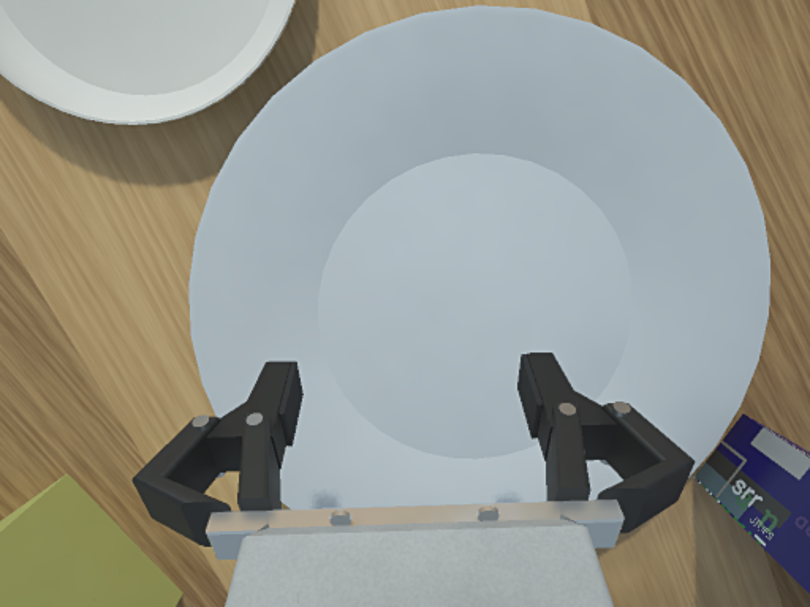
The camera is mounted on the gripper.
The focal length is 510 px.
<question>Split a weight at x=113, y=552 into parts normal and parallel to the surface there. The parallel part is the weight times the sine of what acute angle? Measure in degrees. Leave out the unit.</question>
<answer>90</answer>
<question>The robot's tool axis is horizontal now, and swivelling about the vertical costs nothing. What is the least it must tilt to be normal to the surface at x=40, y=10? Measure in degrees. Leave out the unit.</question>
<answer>90</answer>
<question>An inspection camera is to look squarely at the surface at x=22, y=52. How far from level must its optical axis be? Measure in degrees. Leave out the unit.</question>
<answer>59</answer>
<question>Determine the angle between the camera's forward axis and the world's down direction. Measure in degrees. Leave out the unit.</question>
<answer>13</answer>
